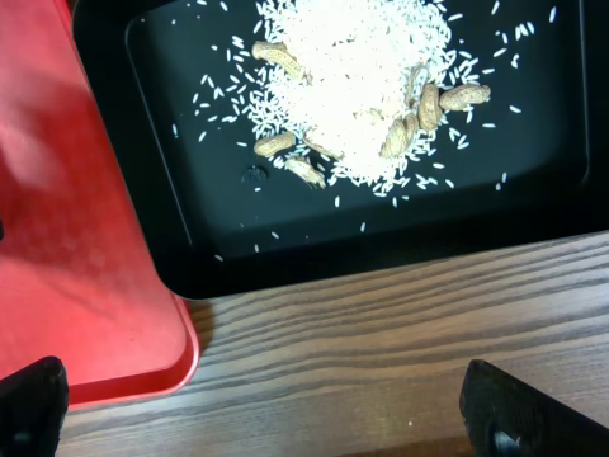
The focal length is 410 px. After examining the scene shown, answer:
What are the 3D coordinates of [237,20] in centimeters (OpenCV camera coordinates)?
(-3.9, -12.1, 23.6)

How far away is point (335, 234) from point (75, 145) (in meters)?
0.187

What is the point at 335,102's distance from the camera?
9.51 inches

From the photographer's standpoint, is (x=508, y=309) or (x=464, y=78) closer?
(x=464, y=78)

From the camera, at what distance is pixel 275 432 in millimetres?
326

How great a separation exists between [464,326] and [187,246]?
0.639ft

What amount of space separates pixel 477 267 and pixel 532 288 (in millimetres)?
36

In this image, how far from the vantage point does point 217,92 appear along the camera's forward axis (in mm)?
249

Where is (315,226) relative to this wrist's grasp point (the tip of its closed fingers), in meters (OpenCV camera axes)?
(0.016, -0.036, 0.177)

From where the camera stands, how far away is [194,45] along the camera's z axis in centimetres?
24.2

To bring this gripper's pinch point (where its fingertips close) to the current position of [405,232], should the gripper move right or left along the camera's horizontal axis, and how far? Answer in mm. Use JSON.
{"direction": "right", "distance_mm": 72}

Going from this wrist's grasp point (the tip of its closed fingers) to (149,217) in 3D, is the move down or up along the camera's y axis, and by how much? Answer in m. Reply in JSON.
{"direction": "up", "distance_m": 0.041}

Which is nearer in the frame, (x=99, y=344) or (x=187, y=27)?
(x=187, y=27)

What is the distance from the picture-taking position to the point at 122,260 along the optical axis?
0.956 feet

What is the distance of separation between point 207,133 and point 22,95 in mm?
133

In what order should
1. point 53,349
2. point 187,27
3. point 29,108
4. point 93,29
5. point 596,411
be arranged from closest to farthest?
point 93,29 < point 187,27 < point 29,108 < point 596,411 < point 53,349

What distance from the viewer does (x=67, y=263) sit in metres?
0.296

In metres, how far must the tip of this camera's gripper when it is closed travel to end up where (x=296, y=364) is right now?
0.221

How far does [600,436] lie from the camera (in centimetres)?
6.6

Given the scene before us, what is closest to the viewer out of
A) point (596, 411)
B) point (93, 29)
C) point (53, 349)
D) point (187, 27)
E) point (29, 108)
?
point (93, 29)

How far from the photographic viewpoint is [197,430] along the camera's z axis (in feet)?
1.096

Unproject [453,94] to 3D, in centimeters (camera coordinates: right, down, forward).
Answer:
(8.2, -7.4, 23.7)

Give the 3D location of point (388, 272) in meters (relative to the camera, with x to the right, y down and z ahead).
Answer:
(0.055, 0.029, 0.277)

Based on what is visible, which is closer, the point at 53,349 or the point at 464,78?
the point at 464,78

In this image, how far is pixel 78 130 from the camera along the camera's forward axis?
0.868ft

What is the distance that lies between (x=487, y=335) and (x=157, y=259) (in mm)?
222
